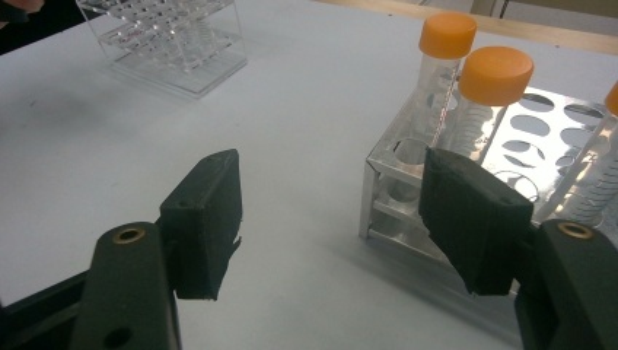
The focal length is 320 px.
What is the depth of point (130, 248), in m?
0.064
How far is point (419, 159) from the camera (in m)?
0.161
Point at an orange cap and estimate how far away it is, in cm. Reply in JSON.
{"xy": [449, 28], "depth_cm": 12.5}
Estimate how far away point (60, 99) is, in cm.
33.8
